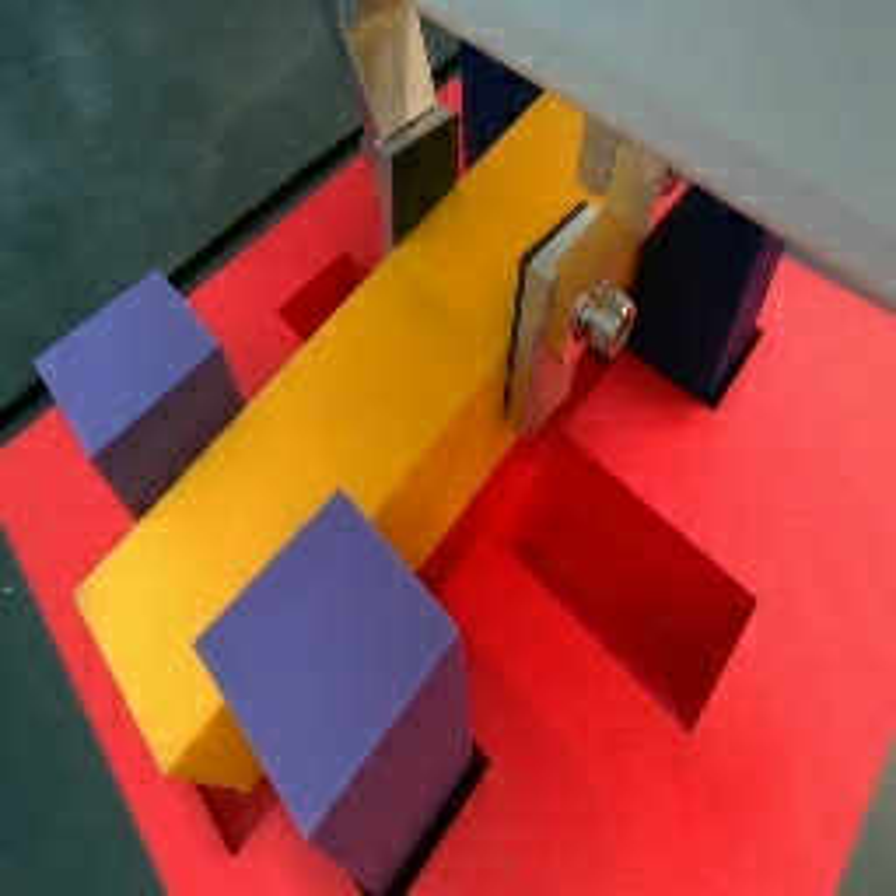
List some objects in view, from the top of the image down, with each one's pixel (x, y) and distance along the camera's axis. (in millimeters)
1. dark blue block: [495, 96]; 171 mm
2. dark blue block: [701, 281]; 145 mm
3. purple block: [141, 386]; 111 mm
4. red board with slots: [677, 614]; 162 mm
5. purple block: [344, 677]; 80 mm

